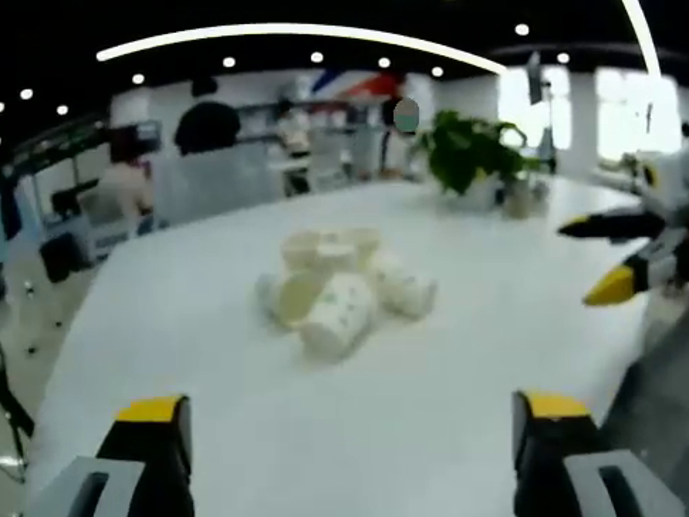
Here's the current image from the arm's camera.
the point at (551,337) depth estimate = 29.9cm
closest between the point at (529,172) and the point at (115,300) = the point at (115,300)
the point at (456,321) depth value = 36.0cm
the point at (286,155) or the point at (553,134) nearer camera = the point at (553,134)
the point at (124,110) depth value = 351.7cm
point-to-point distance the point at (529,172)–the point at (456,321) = 63.0cm
